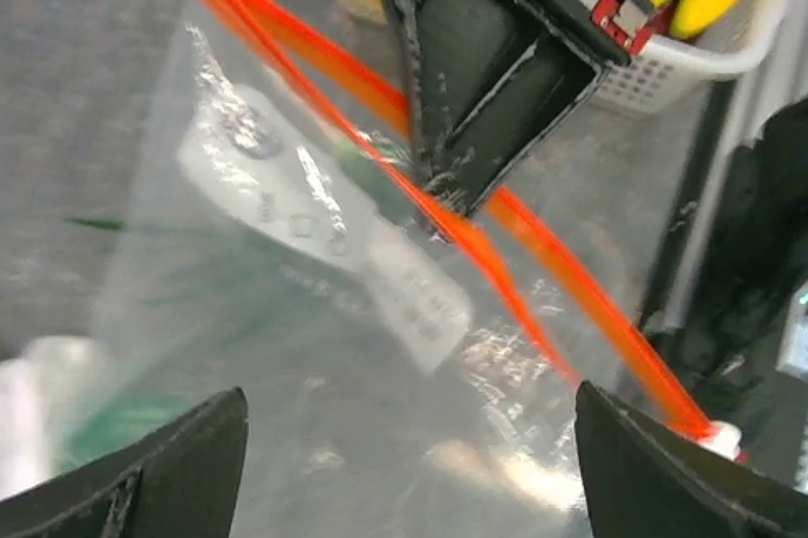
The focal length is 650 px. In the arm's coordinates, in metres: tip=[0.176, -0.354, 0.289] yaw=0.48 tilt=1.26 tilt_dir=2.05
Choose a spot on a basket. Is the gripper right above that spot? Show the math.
Basket: at (734, 45)
Spot straight below the gripper: (404, 516)
Gap right in the picture ≈ 0.213 m
Gap up in the picture ≈ 0.288 m
Picture right, in the arm's axes = (cos(yaw), sin(yaw)) = (cos(0.48), sin(0.48)) = (0.887, 0.462)
Picture up, in the arm's axes = (-sin(yaw), cos(yaw)) = (-0.462, 0.887)
Move = gap right * picture right + gap up * picture up = 0.213 * (0.887, 0.462) + 0.288 * (-0.462, 0.887) = (0.056, 0.354) m
Target = tip + move = (0.176, -0.354) + (0.056, 0.354) = (0.232, 0.000) m
Length of the move = sqrt(0.056^2 + 0.354^2) = 0.358 m
Lined up (within 0.02 m)? 0.358 >= 0.02, so no
